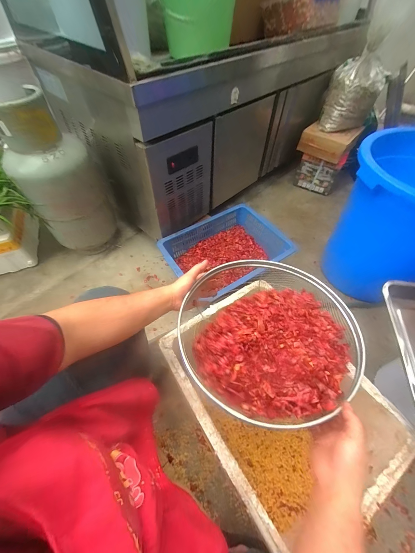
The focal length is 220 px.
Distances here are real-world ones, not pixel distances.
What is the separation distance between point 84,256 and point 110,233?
0.277 meters

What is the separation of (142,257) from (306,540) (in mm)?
1182

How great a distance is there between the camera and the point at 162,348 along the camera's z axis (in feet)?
2.238

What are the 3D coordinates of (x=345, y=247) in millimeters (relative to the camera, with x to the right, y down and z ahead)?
(636, -133, 1027)

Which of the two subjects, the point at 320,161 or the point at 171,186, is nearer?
the point at 171,186

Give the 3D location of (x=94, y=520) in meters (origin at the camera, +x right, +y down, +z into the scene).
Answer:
(-0.126, 0.271, 0.247)

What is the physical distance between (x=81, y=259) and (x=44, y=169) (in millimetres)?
510

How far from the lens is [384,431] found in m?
0.622

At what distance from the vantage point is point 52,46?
97.9cm

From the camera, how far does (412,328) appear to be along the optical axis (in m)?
0.586

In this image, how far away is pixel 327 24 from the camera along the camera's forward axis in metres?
1.003

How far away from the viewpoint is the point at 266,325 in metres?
0.506

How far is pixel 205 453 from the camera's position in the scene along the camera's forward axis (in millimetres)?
742

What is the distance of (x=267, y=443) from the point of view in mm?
626

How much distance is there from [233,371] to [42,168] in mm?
1014

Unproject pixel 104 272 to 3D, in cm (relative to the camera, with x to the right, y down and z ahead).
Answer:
(-56.0, -2.2, 121.1)

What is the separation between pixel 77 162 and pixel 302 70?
1.120 m

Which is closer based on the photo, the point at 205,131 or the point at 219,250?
the point at 205,131

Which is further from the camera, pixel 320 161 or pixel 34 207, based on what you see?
pixel 320 161

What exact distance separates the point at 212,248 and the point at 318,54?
40.13 inches

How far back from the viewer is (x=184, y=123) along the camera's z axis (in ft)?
2.652

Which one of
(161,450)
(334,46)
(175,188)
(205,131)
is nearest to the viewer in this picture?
(161,450)

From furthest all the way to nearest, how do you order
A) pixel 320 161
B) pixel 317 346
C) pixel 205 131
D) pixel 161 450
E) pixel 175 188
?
pixel 320 161 > pixel 175 188 > pixel 205 131 > pixel 161 450 > pixel 317 346
